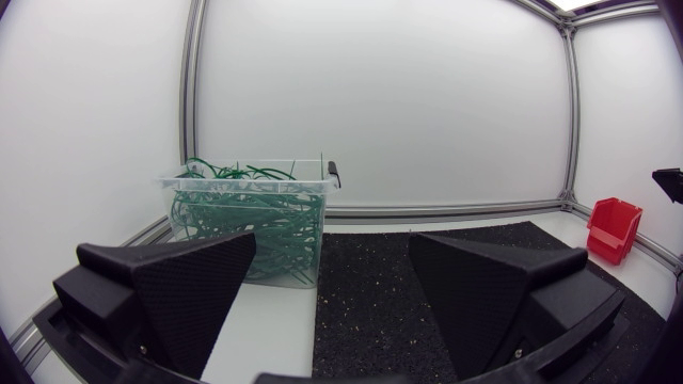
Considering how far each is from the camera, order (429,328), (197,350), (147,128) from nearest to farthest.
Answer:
(197,350)
(429,328)
(147,128)

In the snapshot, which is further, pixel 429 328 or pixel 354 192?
pixel 354 192

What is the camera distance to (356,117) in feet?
1.967

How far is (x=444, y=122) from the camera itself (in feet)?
1.973

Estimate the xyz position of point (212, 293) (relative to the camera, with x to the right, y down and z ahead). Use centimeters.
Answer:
(-4.5, 4.5, 7.5)

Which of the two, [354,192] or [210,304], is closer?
[210,304]

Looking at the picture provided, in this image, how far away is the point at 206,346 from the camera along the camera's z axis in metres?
0.066

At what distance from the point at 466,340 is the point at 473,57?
73.8 cm

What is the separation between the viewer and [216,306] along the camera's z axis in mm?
77

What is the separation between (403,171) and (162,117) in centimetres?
63.5

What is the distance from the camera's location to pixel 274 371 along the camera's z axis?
0.186m

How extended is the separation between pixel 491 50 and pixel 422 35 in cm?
24.4

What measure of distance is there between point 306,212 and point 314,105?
36.4 centimetres

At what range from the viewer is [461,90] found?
582 mm

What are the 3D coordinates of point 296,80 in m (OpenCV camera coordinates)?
(-0.089, -0.237, 0.579)

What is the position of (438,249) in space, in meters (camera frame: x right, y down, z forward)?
(0.044, 0.031, 0.090)

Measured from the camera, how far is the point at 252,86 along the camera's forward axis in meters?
0.580

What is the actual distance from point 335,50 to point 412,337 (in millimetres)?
616

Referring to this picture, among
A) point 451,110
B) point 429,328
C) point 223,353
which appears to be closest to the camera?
point 223,353

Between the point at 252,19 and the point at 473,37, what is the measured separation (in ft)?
2.097

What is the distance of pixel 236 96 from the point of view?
58.4 cm

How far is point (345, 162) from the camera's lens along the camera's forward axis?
622 mm
